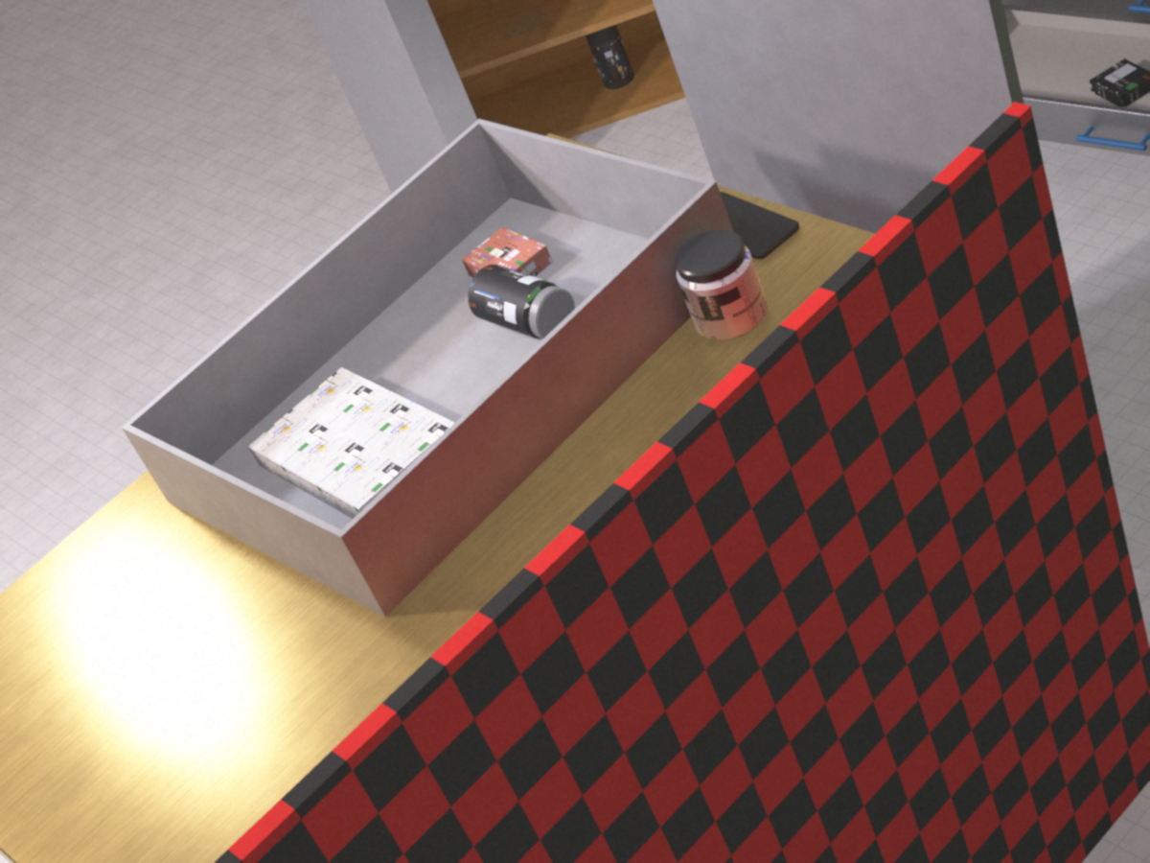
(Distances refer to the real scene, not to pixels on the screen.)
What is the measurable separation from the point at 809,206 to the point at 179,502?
3.266ft

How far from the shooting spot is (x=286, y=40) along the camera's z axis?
4.972 meters

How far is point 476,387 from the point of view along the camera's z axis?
93.75 inches

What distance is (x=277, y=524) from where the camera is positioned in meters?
2.187

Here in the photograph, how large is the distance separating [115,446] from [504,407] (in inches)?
76.32

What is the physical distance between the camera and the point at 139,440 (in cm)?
232.7

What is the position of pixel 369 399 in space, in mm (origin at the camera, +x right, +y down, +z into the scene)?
(-234, -37, 2378)

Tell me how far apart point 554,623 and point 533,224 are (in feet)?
2.927

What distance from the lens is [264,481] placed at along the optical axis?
2380 millimetres

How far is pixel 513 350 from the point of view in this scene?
2.411 metres

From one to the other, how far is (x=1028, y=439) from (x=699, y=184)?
1.513 ft

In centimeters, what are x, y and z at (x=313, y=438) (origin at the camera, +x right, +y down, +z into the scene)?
(-29.5, 0.8, 235.7)

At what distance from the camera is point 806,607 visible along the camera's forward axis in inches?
80.56

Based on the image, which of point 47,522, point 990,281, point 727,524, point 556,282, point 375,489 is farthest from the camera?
point 47,522

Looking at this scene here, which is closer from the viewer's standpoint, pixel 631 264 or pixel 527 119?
pixel 631 264

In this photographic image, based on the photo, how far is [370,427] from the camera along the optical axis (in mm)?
2339

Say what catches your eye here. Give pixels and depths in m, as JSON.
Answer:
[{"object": "box", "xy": [509, 254], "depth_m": 2.509}]

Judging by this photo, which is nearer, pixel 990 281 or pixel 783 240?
pixel 990 281
